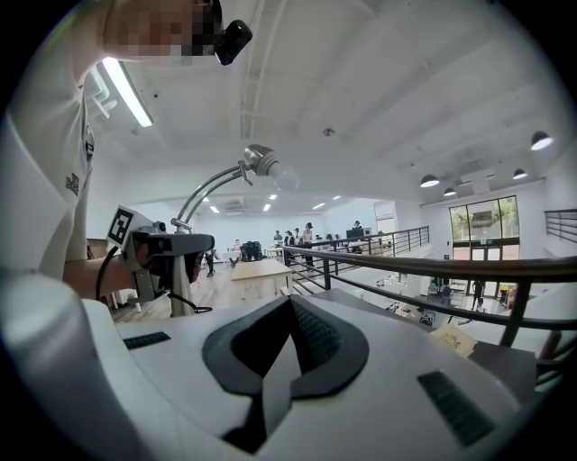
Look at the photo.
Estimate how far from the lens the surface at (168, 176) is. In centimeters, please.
Somewhere near 218.6 cm.
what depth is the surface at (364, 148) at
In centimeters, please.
Close to 337.6 cm.
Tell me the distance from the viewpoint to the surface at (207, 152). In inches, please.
It's roughly 95.5 in from the lens.
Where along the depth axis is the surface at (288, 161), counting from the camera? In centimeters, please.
298.0 cm or so.
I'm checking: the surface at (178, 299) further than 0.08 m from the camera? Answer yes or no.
Yes.
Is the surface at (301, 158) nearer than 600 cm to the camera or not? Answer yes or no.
Yes.
